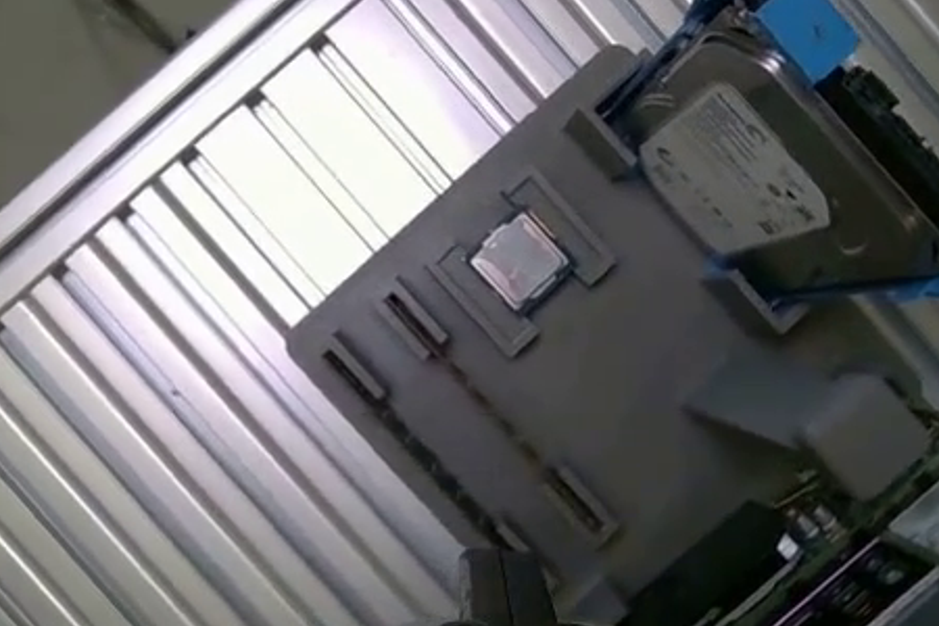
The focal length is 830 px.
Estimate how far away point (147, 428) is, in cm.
37.6
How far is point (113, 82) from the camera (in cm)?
109.4
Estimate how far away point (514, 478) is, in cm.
37.0
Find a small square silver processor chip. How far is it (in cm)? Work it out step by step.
Position in the image: (520, 261)
Edges: (493, 230), (545, 293)
Size in pixels = √((545 − 493)² + (293 − 230)²) = 82 px
Actual size ≈ 3.5 cm
Depth = focal length × actual size / size in pixels = 830 × 3.5 / 82 = 35.4 cm
